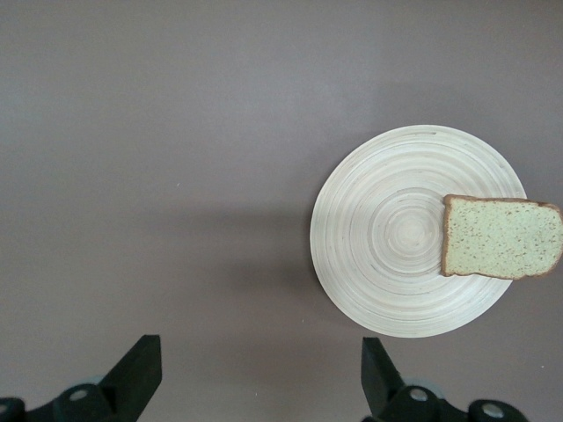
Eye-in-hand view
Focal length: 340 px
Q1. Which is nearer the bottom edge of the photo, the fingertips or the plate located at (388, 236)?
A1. the fingertips

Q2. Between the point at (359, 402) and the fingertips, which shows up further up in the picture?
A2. the fingertips

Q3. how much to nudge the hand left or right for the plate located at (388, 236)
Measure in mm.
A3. right by 161 millimeters

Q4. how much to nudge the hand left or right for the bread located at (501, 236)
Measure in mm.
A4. right by 300 millimeters

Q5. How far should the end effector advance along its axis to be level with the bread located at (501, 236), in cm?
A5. 28.8 centimeters

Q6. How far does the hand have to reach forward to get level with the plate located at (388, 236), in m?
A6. 0.333 meters

